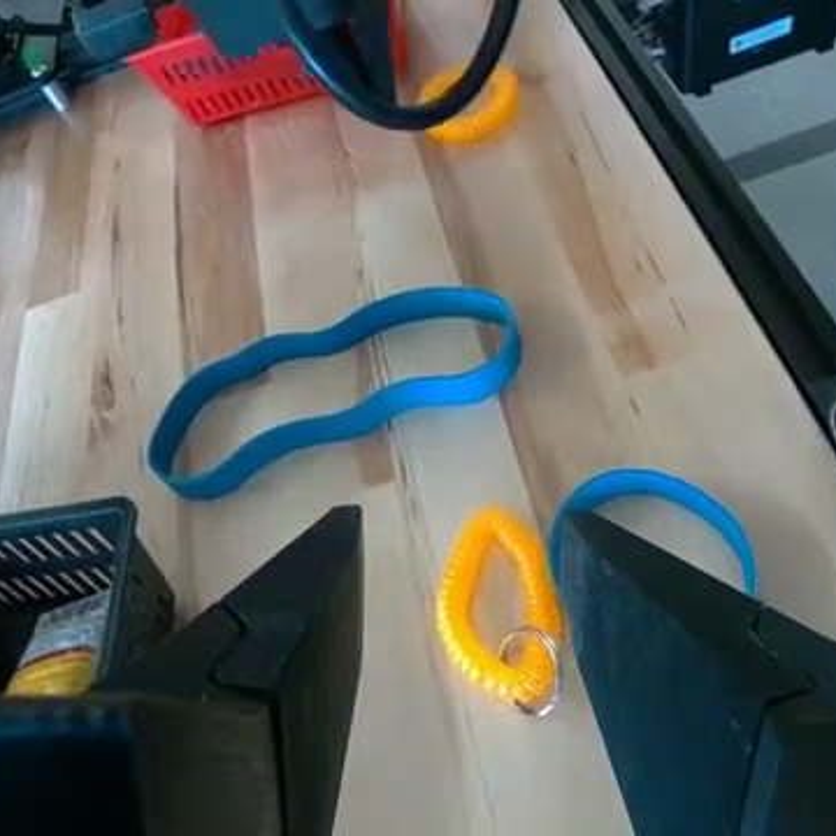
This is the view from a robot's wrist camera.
To line the hand up with the black basket @ [12, 565], how far left or right, and how far up or down in mm? Roughly is fine. Number only. Positive means right and down.
=> [-143, 80]
To line the hand up with the red basket @ [219, 89], how far left or right, and how far up or down in mm? Roughly is fine. Number only. Use signs: + is right and down.
=> [-106, -88]
How far forward must the end effector still travel before its fingertips draw even with the red basket @ [219, 89] in mm? Roughly is fine. Number only.
=> 348
tcp to the black basket @ [12, 565] along the approach axis, how far
(Unit: mm) Roughly is fine. Number only.
=> 132
